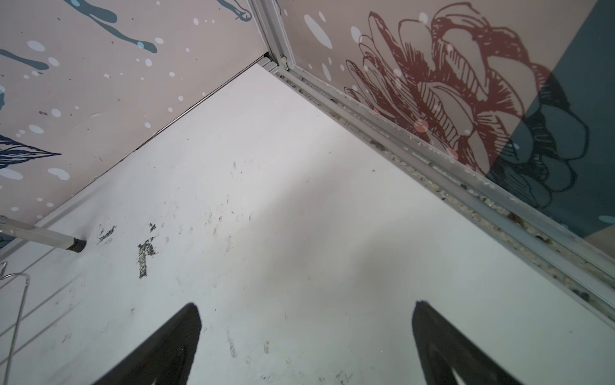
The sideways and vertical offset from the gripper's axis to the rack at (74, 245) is 0.31 metres to the left and 0.11 metres down.
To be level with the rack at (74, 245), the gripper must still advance 0.17 metres.
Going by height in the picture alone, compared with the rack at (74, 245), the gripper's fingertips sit lower.
